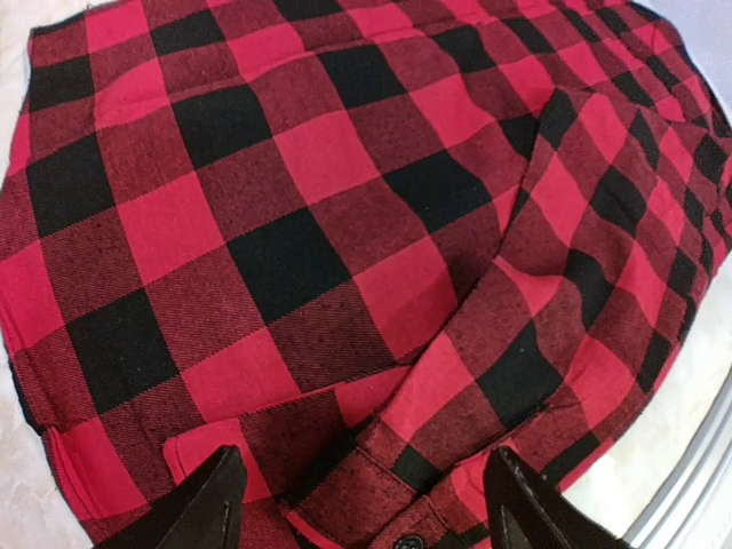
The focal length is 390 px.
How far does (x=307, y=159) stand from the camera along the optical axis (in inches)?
6.84

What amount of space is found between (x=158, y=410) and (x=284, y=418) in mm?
50

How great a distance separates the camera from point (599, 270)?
0.624 ft

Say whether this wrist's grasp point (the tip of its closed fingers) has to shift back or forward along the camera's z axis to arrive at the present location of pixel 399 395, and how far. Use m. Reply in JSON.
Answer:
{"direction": "forward", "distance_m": 0.040}

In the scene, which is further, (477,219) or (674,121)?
(674,121)

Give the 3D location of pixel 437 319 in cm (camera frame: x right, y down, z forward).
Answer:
(3.2, 2.2, 16.7)

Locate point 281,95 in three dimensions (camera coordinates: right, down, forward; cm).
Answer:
(-4.1, -8.6, 17.8)

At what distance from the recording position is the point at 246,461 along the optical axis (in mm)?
135

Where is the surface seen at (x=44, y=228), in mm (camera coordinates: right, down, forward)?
(-140, -18, 130)

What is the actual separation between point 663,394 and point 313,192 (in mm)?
252

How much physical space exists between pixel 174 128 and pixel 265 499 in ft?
0.548

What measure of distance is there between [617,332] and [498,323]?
0.085 metres

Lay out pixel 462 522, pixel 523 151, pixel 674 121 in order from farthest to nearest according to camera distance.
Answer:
pixel 674 121 → pixel 523 151 → pixel 462 522

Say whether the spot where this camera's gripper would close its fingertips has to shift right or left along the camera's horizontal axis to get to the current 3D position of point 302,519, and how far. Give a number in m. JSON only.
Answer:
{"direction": "left", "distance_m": 0.023}

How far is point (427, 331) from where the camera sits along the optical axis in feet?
0.539

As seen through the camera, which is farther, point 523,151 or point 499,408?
point 523,151

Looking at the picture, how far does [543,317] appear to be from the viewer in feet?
0.515

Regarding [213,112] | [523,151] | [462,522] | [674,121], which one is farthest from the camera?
[674,121]

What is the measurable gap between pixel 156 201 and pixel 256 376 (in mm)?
86

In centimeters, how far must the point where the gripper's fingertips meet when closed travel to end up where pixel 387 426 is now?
4.1

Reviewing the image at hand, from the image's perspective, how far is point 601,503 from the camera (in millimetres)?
166

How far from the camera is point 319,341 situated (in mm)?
153

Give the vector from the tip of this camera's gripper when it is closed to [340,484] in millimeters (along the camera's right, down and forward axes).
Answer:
(-9, 26, 33)

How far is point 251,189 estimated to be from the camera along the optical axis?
0.537ft

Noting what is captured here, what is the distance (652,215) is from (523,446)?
17.6cm

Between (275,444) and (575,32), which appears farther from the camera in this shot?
(575,32)

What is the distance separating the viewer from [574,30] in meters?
0.263
